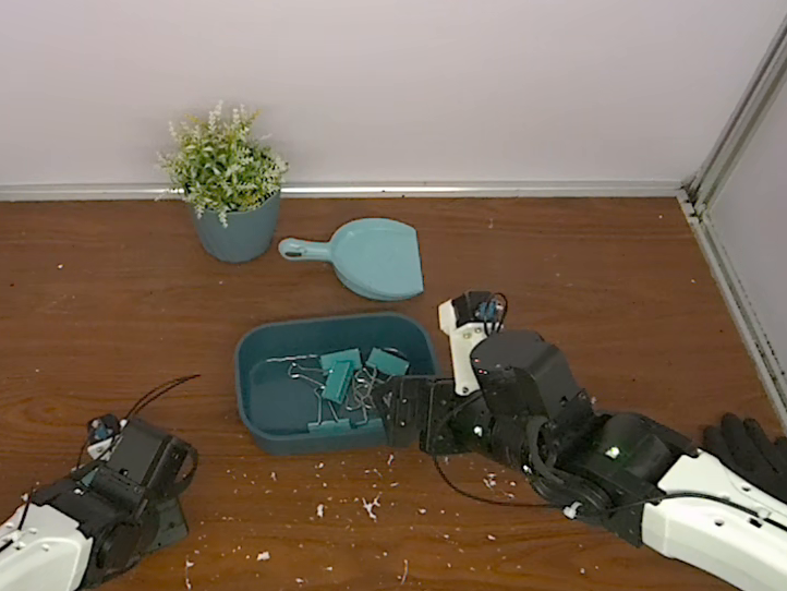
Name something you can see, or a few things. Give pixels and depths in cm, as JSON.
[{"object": "potted green plant", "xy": [220, 161], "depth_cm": 102.9}]
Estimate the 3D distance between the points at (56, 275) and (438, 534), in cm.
63.2
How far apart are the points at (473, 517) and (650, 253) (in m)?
0.53
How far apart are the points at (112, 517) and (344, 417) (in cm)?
39.4
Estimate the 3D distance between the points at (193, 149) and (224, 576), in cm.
51.9
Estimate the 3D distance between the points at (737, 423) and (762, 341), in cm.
21.1
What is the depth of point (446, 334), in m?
0.73
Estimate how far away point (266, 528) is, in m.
0.90
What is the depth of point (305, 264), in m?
1.13
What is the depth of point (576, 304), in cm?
112.1
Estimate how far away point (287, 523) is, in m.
0.90
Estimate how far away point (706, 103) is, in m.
1.13
